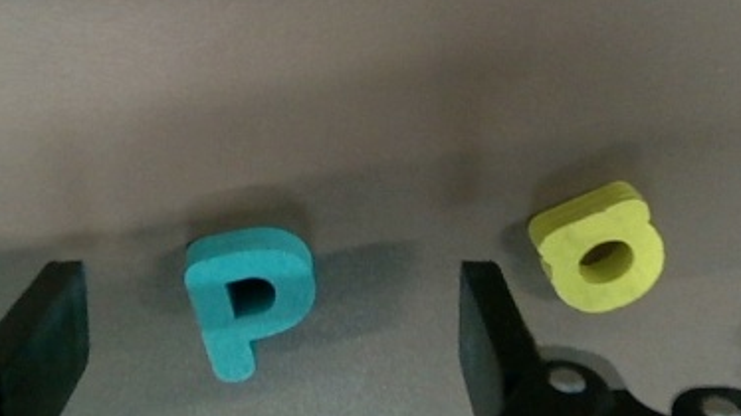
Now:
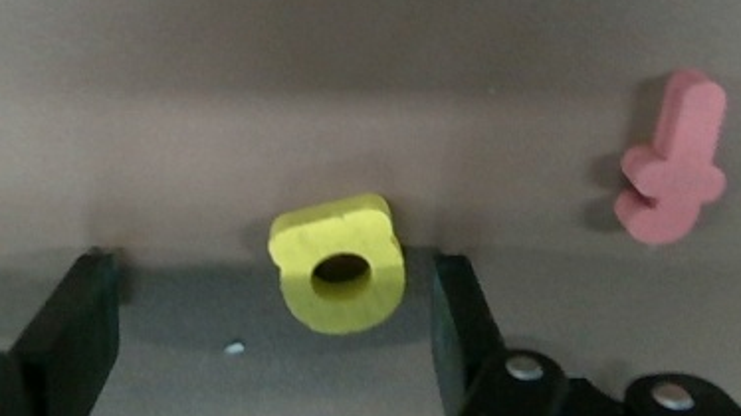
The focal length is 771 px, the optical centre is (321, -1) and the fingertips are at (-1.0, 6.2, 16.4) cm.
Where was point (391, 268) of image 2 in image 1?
[650, 247]
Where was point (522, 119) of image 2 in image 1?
out of view
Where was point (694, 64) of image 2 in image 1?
out of view
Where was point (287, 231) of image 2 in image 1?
[555, 231]
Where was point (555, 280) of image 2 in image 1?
out of view
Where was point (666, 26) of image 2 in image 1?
out of view
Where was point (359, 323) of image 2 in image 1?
[624, 299]
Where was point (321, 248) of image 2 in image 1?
[587, 241]
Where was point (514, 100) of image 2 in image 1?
out of view
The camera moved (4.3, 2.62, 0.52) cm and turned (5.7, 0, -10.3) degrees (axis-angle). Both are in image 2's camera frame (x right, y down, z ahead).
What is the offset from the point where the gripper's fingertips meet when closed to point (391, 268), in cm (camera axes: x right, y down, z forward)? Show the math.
In image 1: (650, 247)
Lens distortion: small
Without the rotation = (650, 247) rotated by (-5.7, 0, 10.3) degrees = (605, 393)
Shift in x = 605 - 391 = 214 px
Pixels from centre = 605 - 321 = 284 px
Depth = (focal length * move right - pixels from centre * move ahead) / shift = (771 * 4.3 - 284 * 0.52) / 214 = (3315.3 - 147.68) / 214 = 3167.62 / 214 = 14.8 cm
Right of the camera = (x - centre x) * depth / focal length = (391 - 321) * 14.8 / 771 = 1.3 cm
Down from the camera = (y - centre y) * depth / focal length = (268 - (-1)) * 14.8 / 771 = 5.2 cm
Offset = (right, down, depth) - fingertips = (1.3, 5.2, 14.8) - (-1.0, 6.2, 16.4) = (2.3, -1.0, -1.6) cm
Is that point where the fingertips would close? maybe
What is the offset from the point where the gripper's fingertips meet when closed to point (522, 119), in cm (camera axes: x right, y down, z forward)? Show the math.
In image 1: out of view, so can't triangulate
Estimated depth ~ 14.8 cm
Right of the camera = (x - centre x) * depth / focal length = (522 - 321) * 14.8 / 771 = 3.9 cm
Down from the camera = (y - centre y) * depth / focal length = (119 - (-1)) * 14.8 / 771 = 2.3 cm
Offset = (right, down, depth) - fingertips = (3.9, 2.3, 14.8) - (-1.0, 6.2, 16.4) = (4.9, -3.9, -1.6) cm
Is that point where the fingertips would close? no
